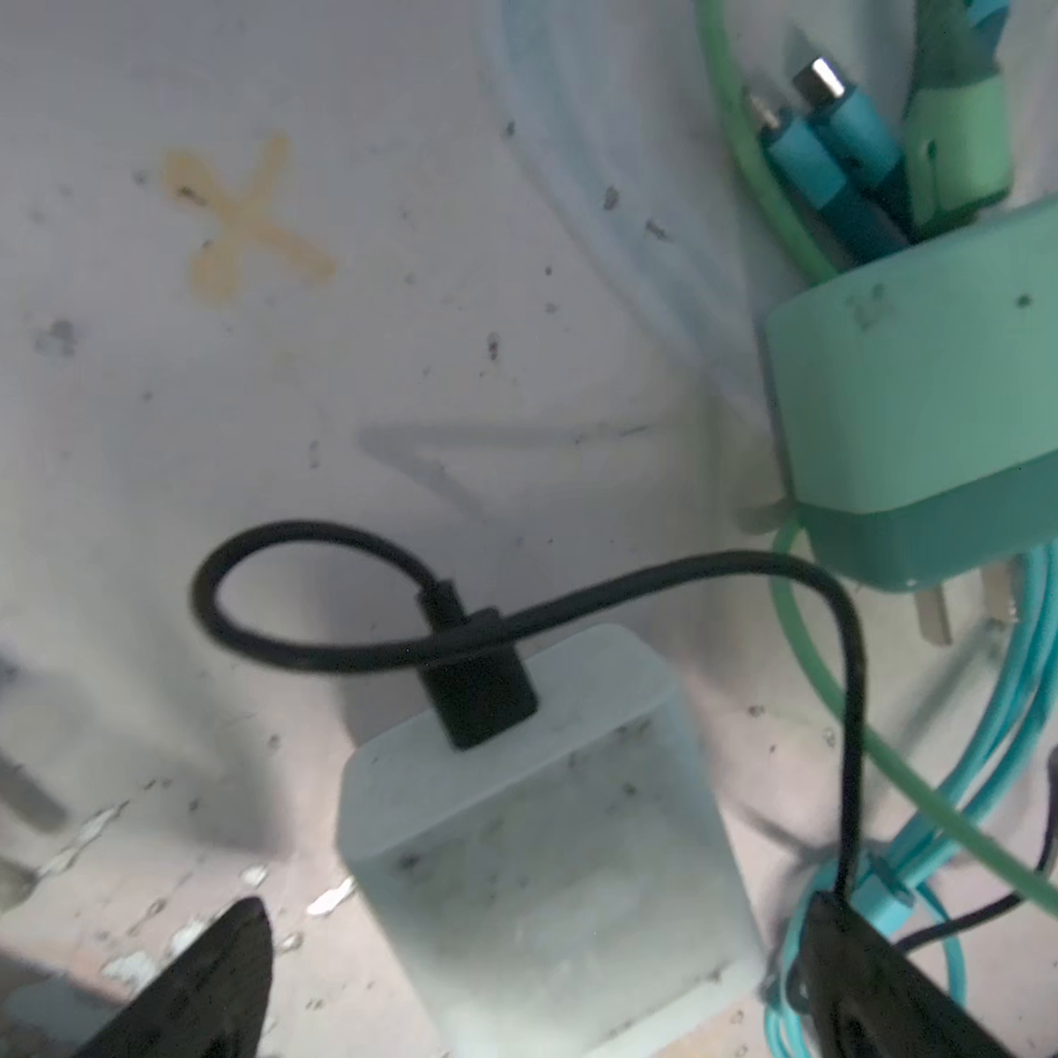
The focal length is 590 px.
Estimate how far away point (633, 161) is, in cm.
9.6
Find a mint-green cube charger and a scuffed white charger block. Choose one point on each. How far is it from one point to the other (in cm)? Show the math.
Mint-green cube charger: at (944, 361), depth ≈ 8.4 cm
Scuffed white charger block: at (539, 857), depth ≈ 8.4 cm
Gap across the image ≈ 8.7 cm
Depth gap = 8.4 - 8.4 = 0.0 cm
Distance = √(gap across the image² + depth gap²) = √(8.7² + 0.0²) = 8.7 cm
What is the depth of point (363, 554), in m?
0.100
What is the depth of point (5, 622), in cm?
8.9
